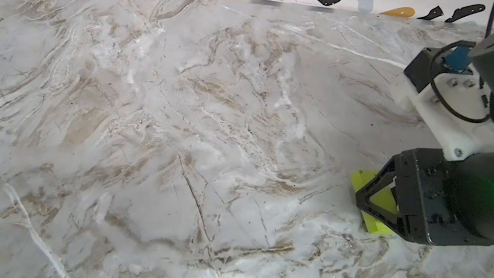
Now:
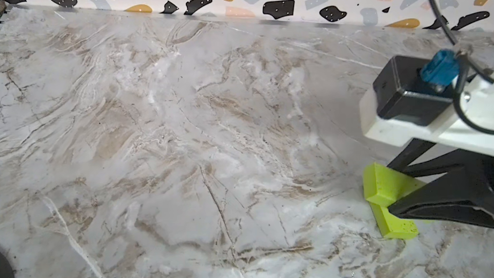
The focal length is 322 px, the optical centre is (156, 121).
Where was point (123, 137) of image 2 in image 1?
[97, 120]
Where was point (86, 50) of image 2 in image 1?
[62, 20]
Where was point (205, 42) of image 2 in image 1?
[192, 20]
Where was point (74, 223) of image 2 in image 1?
[37, 214]
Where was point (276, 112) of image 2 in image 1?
[263, 100]
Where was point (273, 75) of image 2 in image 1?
[262, 60]
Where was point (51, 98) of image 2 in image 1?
[19, 72]
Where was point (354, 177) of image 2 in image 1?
[340, 173]
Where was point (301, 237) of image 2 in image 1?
[282, 237]
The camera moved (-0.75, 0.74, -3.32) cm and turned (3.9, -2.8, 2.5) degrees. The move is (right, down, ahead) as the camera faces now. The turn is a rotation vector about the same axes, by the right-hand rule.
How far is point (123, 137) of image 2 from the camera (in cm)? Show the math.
Same point in image 1: (97, 120)
Lens distortion: small
Corrected for the turn = (97, 120) rotated by (-3.9, 2.8, -2.5) degrees = (114, 144)
Shift in x = 114 − 123 = -9 px, too small to triangulate
Estimated depth ≈ 39.5 cm
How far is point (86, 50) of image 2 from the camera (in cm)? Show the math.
Same point in image 1: (62, 20)
Lens distortion: small, but non-square pixels can throw off triangulation
Estimated depth ≈ 48.8 cm
